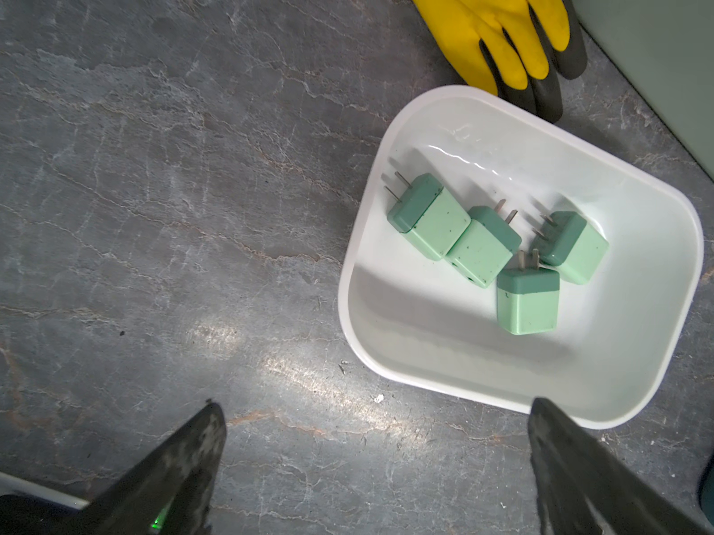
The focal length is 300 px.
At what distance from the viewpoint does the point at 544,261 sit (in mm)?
230

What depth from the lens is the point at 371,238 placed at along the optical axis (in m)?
0.229

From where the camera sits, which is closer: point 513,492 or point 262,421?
point 262,421

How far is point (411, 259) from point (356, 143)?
0.092m

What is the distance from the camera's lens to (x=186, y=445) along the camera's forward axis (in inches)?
3.19

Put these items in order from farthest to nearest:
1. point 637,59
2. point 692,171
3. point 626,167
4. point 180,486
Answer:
point 692,171 > point 637,59 > point 626,167 > point 180,486

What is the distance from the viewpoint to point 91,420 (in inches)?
8.66

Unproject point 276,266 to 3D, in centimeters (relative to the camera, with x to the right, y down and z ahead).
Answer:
(-5.8, -0.1, 22.3)

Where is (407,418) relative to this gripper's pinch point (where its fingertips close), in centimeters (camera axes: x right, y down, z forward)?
(3.8, 7.0, 15.7)

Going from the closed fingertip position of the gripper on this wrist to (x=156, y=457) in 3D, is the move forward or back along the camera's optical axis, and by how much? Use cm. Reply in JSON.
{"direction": "back", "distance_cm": 2.0}

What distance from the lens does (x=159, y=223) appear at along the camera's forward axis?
0.689 feet

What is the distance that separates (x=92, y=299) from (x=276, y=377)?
133 mm

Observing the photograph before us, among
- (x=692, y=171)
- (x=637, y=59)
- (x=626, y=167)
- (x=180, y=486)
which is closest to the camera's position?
(x=180, y=486)

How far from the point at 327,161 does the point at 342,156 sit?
1.1 cm

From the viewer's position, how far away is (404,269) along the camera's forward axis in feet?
0.773

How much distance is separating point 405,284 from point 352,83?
145 millimetres

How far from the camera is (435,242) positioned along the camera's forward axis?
20.7 cm

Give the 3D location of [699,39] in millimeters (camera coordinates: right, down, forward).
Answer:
(216, -135, 176)

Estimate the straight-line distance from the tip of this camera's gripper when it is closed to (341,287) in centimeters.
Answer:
7.9

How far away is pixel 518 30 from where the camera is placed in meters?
0.201

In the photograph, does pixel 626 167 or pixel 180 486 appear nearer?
pixel 180 486

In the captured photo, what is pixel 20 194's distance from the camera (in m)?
0.198

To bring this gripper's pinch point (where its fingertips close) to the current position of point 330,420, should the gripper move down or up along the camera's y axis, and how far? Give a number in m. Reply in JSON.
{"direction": "down", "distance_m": 0.066}

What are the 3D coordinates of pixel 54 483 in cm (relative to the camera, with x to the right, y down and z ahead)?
(-21.2, 14.2, 22.4)

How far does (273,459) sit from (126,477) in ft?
0.644

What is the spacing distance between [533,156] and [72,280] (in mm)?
320

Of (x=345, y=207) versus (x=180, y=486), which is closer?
(x=180, y=486)
